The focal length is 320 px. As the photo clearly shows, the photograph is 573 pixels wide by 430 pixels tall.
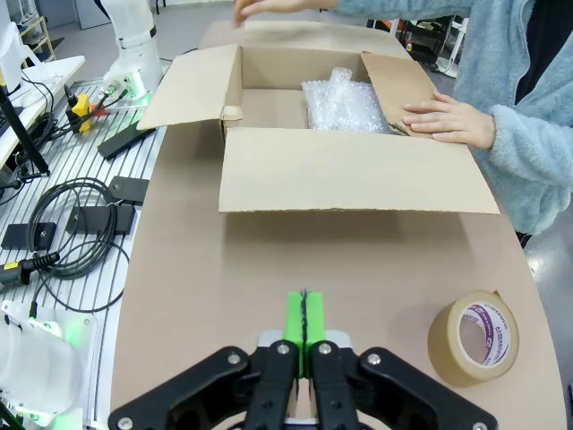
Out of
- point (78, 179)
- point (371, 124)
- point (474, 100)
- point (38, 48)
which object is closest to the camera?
point (371, 124)

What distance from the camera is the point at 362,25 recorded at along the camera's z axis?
3229 mm

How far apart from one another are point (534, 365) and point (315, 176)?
1.325ft

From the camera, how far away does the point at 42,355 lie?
32.5cm

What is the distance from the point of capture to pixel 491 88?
485 mm

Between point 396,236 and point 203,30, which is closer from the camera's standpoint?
point 396,236

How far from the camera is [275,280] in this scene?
379mm

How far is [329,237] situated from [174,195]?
0.230 m

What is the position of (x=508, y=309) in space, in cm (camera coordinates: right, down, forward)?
(27.1, 10.6, 31.5)

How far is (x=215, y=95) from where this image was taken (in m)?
0.414

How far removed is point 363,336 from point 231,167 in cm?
24.3

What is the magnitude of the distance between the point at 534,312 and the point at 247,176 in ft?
1.496

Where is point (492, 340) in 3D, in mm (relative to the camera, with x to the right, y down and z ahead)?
(262, 150, 328)

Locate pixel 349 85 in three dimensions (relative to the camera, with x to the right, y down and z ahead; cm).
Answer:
(11.1, -24.4, 52.6)

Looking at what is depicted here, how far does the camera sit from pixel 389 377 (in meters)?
0.086

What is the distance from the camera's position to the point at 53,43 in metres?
2.828

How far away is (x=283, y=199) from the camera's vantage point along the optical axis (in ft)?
1.068

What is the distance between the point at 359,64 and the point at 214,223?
0.416 metres

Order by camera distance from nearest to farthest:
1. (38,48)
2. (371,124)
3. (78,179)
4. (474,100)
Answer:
(371,124)
(474,100)
(78,179)
(38,48)

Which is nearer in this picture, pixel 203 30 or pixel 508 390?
pixel 508 390

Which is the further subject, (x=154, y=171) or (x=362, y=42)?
(x=362, y=42)

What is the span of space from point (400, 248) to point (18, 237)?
745mm

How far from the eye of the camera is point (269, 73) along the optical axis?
1.892ft
